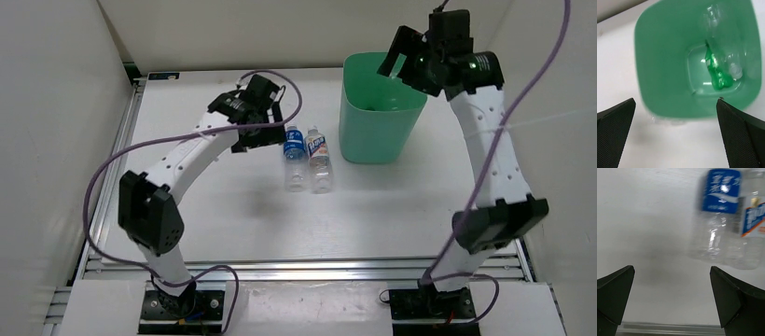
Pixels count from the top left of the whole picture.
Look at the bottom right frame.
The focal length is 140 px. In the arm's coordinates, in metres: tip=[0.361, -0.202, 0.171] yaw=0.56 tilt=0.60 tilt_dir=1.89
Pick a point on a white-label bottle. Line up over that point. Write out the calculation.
White-label bottle: pixel (755, 227)
Where the gripper would land: (662, 239)
Error right in the image ≈ 0.164 m
Error up in the image ≈ 0.030 m
Image right, in the arm's axes = (cos(yaw), sin(yaw)) = (cos(0.56), sin(0.56)) = (0.847, 0.531)
Image up, in the arm's axes = (-sin(yaw), cos(yaw)) = (-0.531, 0.847)
Move = error right × image right + error up × image up = 0.164 × (0.847, 0.531) + 0.030 × (-0.531, 0.847) = (0.123, 0.112) m
Goal = tip + move = (0.361, -0.202) + (0.123, 0.112) = (0.484, -0.090) m
Distance to move = √(0.123² + 0.112²) = 0.166 m
Lined up before the move (within 0.02 m)? 0.166 ≥ 0.02, so no
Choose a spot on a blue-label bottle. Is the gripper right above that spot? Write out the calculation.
Blue-label bottle: pixel (717, 220)
Where the gripper would land: (662, 239)
Error right in the image ≈ 0.121 m
Error up in the image ≈ 0.039 m
Image right, in the arm's axes = (cos(yaw), sin(yaw)) = (cos(0.56), sin(0.56)) = (0.847, 0.531)
Image up, in the arm's axes = (-sin(yaw), cos(yaw)) = (-0.531, 0.847)
Move = error right × image right + error up × image up = 0.121 × (0.847, 0.531) + 0.039 × (-0.531, 0.847) = (0.082, 0.097) m
Goal = tip + move = (0.361, -0.202) + (0.082, 0.097) = (0.443, -0.105) m
Distance to move = √(0.082² + 0.097²) = 0.127 m
Lined up (within 0.02 m)? 0.127 ≥ 0.02, so no
